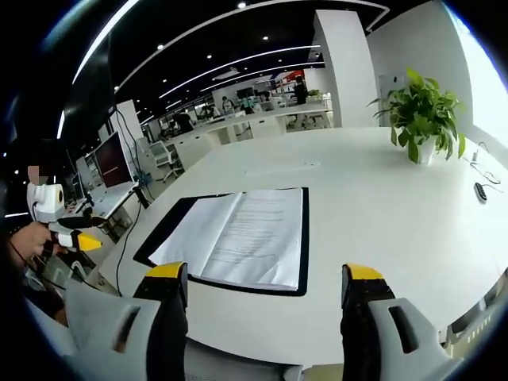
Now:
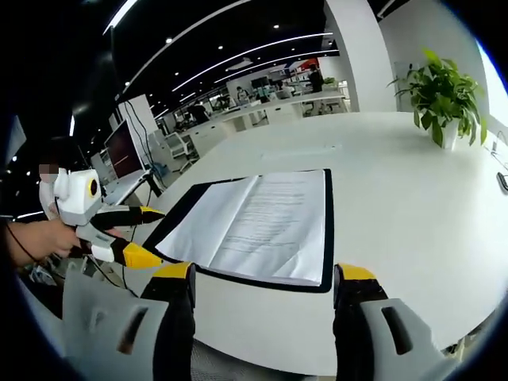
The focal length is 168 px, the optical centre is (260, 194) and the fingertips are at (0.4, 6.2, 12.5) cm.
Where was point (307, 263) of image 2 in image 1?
[286, 271]
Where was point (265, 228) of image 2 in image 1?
[249, 242]
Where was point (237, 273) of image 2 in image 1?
[226, 281]
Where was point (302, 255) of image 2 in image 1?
[281, 265]
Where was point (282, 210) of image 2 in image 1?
[264, 226]
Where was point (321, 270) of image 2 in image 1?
[297, 277]
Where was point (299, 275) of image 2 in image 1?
[279, 282]
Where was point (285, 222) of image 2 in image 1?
[267, 237]
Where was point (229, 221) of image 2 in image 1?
[217, 235]
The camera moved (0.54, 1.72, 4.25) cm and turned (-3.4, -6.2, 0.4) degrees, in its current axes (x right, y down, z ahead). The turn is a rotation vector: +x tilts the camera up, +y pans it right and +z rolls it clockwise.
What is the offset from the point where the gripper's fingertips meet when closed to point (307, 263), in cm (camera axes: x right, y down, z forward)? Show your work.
In image 1: (286, 271)
Lens distortion: small
Corrected for the turn = (286, 271) rotated by (3.4, 6.2, -0.4) degrees = (305, 261)
Disparity in x = 305 - 307 = -2 px, too small to triangulate
Depth ≈ 21.4 cm
Right of the camera ≈ 6.5 cm
Down from the camera ≈ 9.6 cm
Offset = (right, down, depth) - fingertips = (6.5, 9.6, 21.4) - (0.4, 6.2, 12.5) = (6.1, 3.4, 8.9) cm
Would closing now pinch that exact spot? no
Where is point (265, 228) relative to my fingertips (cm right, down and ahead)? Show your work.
In image 1: (249, 242)
Lens distortion: small
Corrected for the turn = (249, 242) rotated by (3.4, 6.2, -0.4) degrees = (268, 231)
Disparity in x = 268 - 265 = 3 px, too small to triangulate
Depth ≈ 30.2 cm
Right of the camera = (x - centre x) * depth / focal length = (265 - 260) * 30.2 / 168 = 0.9 cm
Down from the camera = (y - centre y) * depth / focal length = (228 - 194) * 30.2 / 168 = 6.1 cm
Offset = (right, down, depth) - fingertips = (0.9, 6.1, 30.2) - (0.4, 6.2, 12.5) = (0.5, -0.1, 17.7) cm
Would closing now pinch that exact spot? no
